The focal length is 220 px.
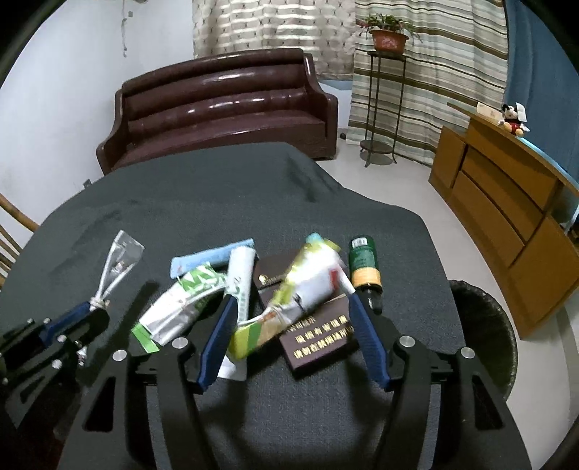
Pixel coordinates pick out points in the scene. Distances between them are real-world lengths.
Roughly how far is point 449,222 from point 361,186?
25.19 inches

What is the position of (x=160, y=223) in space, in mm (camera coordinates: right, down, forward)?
(-164, -25, 240)

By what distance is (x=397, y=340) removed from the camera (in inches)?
2.84

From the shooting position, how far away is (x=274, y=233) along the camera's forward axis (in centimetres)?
22.1

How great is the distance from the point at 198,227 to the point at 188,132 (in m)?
1.649

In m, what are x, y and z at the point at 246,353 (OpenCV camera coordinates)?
(-0.026, 0.063, 0.114)

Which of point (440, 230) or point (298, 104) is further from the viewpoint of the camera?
point (298, 104)

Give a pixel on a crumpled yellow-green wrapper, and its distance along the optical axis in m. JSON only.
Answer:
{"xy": [308, 286], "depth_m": 0.129}

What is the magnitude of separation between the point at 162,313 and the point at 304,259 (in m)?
0.105

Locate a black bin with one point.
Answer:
[485,340]

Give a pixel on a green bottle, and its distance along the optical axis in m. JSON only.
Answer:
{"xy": [364, 262], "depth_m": 0.163}

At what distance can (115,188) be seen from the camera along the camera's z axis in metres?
0.359

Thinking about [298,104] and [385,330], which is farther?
[298,104]

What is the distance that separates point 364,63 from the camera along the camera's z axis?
1.417 meters

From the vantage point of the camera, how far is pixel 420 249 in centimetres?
19.7

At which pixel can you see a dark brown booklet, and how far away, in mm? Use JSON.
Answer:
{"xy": [318, 340], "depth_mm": 123}

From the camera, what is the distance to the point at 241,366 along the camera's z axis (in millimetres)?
130

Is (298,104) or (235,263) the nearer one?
(235,263)

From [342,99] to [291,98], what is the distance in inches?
21.42

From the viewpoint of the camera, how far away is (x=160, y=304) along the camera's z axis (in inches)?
5.34

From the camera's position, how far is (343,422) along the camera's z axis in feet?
0.329
